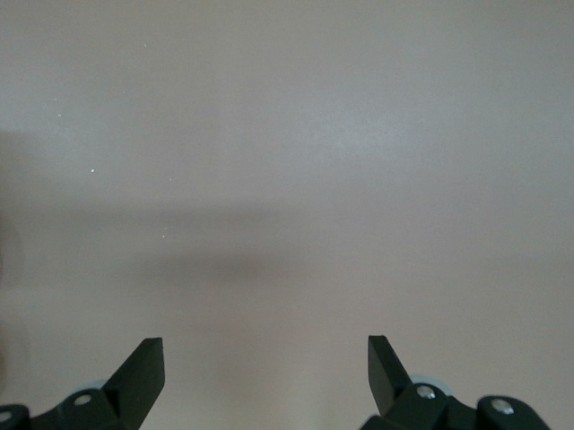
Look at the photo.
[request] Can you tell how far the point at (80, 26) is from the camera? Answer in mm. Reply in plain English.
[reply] About 544 millimeters.
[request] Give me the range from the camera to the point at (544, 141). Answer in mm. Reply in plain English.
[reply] Depth: 561 millimeters.
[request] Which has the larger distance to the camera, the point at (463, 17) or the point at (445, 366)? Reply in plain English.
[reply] It's the point at (445, 366).
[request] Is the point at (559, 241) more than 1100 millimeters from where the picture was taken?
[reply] nope
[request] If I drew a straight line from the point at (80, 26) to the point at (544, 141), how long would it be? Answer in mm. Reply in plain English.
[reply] The distance is about 769 millimeters.
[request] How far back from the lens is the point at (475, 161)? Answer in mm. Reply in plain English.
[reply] About 568 millimeters.
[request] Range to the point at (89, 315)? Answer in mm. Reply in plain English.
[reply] Roughly 620 millimeters.
